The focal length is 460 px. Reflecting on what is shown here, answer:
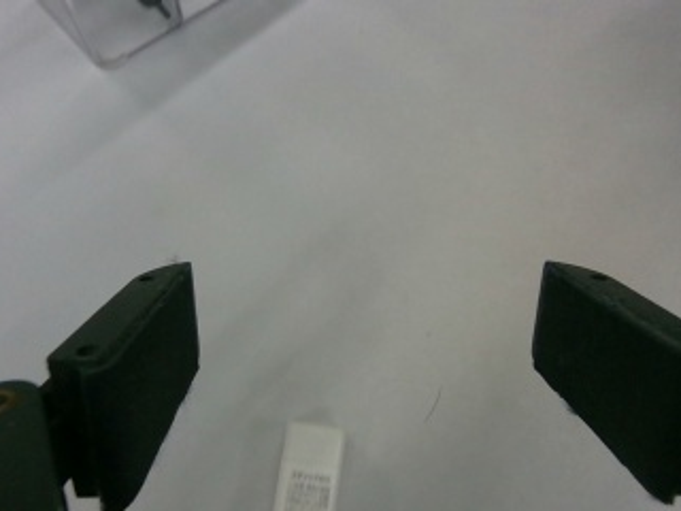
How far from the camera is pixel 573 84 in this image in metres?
0.233

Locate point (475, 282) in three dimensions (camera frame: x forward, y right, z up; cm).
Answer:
(19.2, 5.6, -1.1)

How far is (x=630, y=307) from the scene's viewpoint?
0.075 meters

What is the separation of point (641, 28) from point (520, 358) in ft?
0.655

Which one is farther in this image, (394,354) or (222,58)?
(222,58)

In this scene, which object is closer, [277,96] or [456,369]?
[456,369]

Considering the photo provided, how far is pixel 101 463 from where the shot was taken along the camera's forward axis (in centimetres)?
6.4

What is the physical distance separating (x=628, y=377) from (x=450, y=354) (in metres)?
0.109

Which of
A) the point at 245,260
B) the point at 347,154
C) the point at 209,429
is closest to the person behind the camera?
the point at 209,429

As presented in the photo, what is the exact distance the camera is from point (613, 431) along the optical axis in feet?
0.254

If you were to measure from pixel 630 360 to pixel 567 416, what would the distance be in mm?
122

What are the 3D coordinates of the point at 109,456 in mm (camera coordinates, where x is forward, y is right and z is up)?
(65, -33, -29)

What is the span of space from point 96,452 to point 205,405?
104mm

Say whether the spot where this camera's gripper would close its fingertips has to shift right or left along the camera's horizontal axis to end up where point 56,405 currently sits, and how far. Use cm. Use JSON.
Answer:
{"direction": "left", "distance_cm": 4.7}

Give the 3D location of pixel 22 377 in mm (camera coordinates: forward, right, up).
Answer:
(159, -112, -43)

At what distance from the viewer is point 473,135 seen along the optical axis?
216 millimetres

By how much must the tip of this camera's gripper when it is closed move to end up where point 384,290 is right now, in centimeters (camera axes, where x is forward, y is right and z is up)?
(7.2, 1.0, -0.6)

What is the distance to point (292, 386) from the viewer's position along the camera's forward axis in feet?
0.556

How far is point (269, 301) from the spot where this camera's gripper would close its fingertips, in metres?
0.074

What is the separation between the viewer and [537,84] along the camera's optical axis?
0.230 meters

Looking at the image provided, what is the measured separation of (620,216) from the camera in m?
0.211

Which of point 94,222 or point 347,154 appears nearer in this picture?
point 94,222

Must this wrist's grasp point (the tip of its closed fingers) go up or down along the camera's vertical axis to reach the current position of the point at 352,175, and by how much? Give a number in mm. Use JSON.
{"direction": "up", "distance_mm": 42}

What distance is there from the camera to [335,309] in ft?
0.593

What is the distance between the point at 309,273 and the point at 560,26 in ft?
0.628

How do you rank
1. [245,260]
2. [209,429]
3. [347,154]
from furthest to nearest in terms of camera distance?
[347,154]
[245,260]
[209,429]

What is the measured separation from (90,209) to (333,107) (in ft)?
0.369
